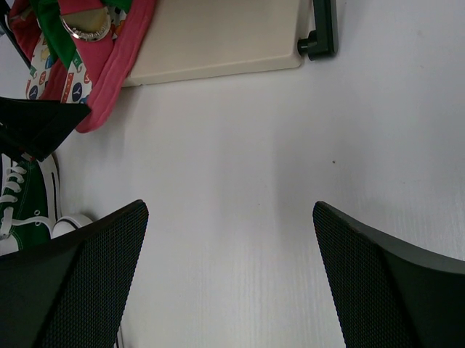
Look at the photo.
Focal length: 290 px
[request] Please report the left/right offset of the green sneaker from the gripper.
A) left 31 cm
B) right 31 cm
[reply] A) left 31 cm
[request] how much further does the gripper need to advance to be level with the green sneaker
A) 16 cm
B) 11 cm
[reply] A) 16 cm
